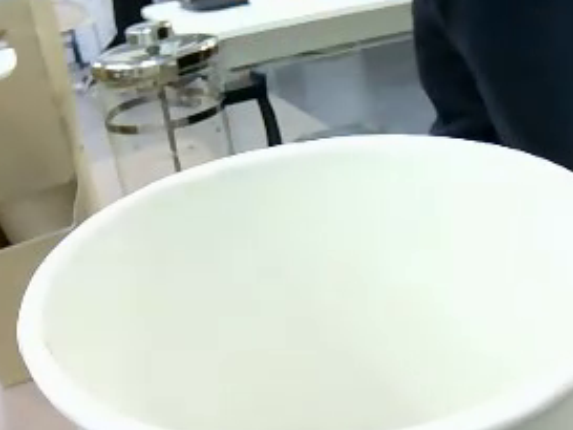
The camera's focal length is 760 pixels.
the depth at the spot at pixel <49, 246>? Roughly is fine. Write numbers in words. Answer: Forty-four centimetres
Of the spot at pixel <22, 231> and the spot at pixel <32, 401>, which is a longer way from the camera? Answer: The spot at pixel <22, 231>
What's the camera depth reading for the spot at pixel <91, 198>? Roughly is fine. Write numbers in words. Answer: Fifty-three centimetres
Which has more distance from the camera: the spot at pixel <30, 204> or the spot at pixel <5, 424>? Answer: The spot at pixel <30, 204>
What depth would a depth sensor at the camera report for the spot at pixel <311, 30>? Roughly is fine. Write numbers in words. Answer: One hundred fifty centimetres
